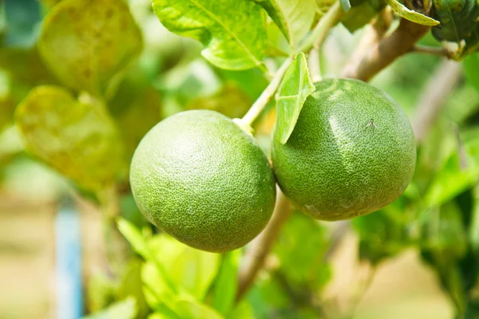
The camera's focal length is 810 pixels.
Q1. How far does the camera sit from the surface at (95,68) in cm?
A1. I'd estimate 69.8 centimetres.

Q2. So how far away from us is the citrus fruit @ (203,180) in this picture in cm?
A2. Somewhere near 48.5 centimetres.

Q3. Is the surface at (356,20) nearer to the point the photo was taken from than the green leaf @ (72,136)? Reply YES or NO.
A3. YES

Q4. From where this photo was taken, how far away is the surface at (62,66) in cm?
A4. Maybe 69.2 centimetres.

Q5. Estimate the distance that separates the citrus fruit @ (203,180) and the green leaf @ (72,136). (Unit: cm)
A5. roughly 23.5 centimetres

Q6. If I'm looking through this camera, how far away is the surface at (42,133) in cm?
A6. Close to 67.8 centimetres.

